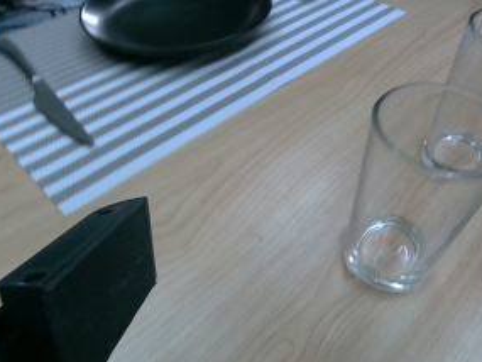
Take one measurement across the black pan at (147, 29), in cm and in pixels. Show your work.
Real span ≈ 18.1 cm
Edge pixels: (83, 28), (256, 28)
Span in the image = 256 − 83 = 173 px
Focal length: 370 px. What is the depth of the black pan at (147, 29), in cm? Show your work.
Depth = focal length × real span / span in the image = 370 × 18.1 / 173 = 38.7 cm
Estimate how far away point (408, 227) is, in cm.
17.0
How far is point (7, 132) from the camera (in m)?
0.32
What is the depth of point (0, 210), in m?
0.26
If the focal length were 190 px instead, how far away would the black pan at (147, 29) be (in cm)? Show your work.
Depth = focal length × real span / span in the image = 190 × 18.1 / 173 = 19.9 cm
